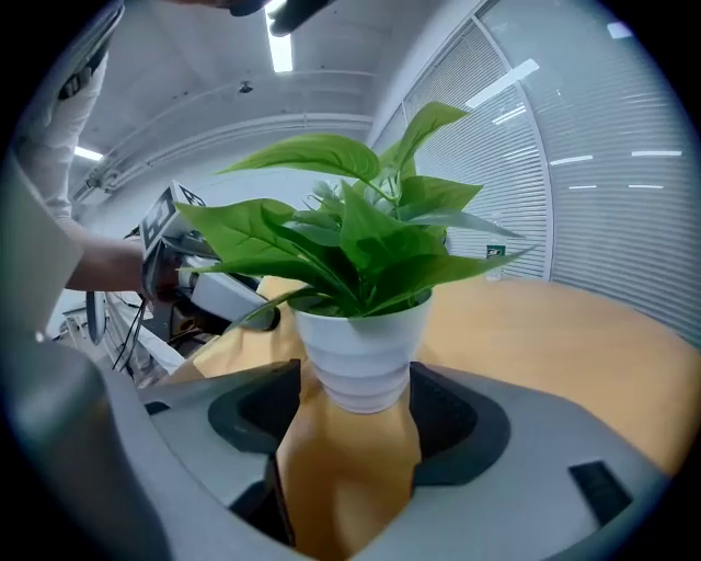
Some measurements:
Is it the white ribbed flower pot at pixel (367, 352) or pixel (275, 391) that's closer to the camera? Closer: pixel (275, 391)
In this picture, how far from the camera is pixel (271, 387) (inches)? Close to 2.4 inches.
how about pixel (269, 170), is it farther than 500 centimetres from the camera No
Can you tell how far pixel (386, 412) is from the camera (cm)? It's 12.1 centimetres away.
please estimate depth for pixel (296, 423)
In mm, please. 112 millimetres from the camera.
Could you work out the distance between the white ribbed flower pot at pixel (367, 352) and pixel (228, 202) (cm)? They're about 322.4 centimetres apart.
